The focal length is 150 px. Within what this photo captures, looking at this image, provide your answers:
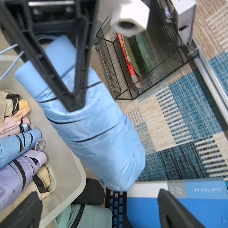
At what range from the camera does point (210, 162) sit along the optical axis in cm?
53.1

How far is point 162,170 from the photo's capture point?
0.632 meters

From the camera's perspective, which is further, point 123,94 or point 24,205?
point 123,94

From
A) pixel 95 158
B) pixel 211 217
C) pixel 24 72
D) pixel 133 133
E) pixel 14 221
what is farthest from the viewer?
pixel 211 217

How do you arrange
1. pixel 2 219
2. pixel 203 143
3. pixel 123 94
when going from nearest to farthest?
pixel 2 219
pixel 203 143
pixel 123 94

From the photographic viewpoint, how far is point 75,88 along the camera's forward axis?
12.3 cm

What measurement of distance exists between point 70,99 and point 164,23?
46.2 centimetres

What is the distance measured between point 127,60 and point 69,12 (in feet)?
1.536

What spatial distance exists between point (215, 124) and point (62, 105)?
54.4 centimetres

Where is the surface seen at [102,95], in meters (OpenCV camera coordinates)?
(-0.011, -0.017, 0.142)

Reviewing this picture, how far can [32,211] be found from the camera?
3.06 inches

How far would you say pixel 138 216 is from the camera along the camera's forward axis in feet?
1.381

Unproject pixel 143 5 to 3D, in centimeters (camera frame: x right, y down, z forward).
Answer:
(3.0, -10.8, 16.2)

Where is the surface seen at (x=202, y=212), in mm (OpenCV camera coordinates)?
(205, 215, 362)

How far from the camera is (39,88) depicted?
0.383ft

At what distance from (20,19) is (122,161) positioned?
0.468ft

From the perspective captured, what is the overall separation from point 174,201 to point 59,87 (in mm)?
106

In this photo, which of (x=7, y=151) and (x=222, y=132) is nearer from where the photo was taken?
(x=7, y=151)

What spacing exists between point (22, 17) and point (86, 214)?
41.8 cm

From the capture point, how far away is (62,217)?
1.123 feet

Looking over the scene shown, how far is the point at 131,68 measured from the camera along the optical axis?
54.3cm

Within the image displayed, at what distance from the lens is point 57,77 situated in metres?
0.110

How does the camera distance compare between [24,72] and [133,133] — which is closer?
[24,72]
